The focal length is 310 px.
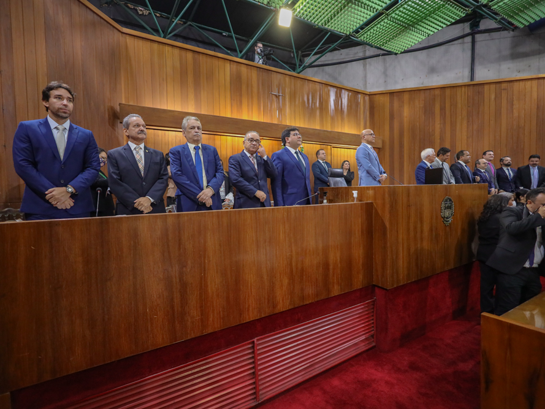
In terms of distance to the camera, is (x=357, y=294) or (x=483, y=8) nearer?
(x=357, y=294)

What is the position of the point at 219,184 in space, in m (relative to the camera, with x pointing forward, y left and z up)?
(2.28, 0.40, 0.15)

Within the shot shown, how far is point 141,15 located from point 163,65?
2834 mm

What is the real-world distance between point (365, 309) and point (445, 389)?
2.00 feet

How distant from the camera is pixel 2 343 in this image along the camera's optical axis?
38.5 inches

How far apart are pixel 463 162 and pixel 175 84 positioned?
4.09 metres

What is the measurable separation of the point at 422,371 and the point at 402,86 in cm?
695

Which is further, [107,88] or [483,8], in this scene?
[483,8]

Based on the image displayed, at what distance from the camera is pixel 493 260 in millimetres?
2300

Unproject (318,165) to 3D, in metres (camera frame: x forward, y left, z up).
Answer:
(5.05, -0.75, 0.63)

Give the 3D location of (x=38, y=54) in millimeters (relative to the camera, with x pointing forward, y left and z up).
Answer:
(2579, 2011, 1283)

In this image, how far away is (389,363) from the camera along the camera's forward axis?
202 cm

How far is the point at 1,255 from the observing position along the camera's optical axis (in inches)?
38.3

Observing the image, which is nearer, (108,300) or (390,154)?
(108,300)

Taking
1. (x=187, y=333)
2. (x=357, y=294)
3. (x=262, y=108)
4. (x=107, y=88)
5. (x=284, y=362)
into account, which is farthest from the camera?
(x=262, y=108)

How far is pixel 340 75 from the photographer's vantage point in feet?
26.2

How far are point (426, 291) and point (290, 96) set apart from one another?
13.4ft

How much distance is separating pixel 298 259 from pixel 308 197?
1061 millimetres

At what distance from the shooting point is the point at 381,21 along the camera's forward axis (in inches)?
228

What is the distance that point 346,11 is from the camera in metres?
5.44

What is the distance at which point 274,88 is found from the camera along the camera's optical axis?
5261mm

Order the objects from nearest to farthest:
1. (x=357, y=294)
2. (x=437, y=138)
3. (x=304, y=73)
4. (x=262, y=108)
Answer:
(x=357, y=294) → (x=262, y=108) → (x=437, y=138) → (x=304, y=73)

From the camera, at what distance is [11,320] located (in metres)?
0.99
